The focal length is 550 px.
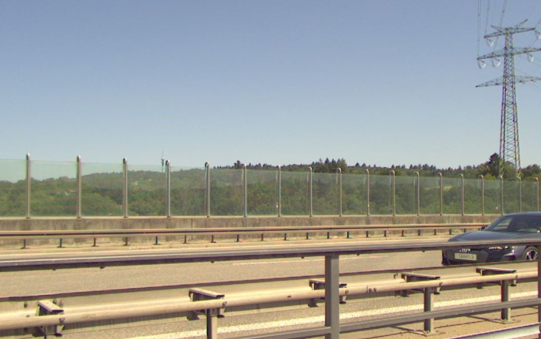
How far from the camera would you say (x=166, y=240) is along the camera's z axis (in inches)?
919

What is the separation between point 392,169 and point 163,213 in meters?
14.5

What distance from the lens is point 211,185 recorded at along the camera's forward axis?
85.9 ft

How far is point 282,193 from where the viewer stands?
28354 mm

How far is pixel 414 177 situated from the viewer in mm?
34022

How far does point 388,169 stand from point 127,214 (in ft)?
52.7

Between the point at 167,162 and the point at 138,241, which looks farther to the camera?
the point at 167,162

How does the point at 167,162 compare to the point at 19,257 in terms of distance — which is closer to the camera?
the point at 19,257

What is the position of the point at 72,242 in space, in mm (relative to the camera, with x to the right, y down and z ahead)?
(-7795, 2763, 21441)

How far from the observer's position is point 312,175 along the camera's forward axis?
29.5m

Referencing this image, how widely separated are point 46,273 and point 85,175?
11.5 metres

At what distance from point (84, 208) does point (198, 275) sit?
1275 centimetres

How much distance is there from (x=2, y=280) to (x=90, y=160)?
1381 centimetres

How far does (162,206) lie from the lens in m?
25.0

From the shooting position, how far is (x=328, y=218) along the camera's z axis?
2985cm

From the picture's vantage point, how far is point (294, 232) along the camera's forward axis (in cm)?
2828

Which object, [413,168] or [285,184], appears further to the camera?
[413,168]

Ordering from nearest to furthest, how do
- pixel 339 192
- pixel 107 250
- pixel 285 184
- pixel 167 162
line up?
pixel 107 250, pixel 167 162, pixel 285 184, pixel 339 192

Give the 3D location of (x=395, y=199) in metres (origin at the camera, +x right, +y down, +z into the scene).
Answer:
(7.28, 1.66, 32.64)

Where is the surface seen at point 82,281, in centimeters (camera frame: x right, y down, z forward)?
(-366, 211, 1062)

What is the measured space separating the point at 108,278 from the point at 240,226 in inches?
566

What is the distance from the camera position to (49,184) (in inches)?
2047

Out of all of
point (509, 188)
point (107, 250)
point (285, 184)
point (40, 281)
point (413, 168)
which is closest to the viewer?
point (40, 281)
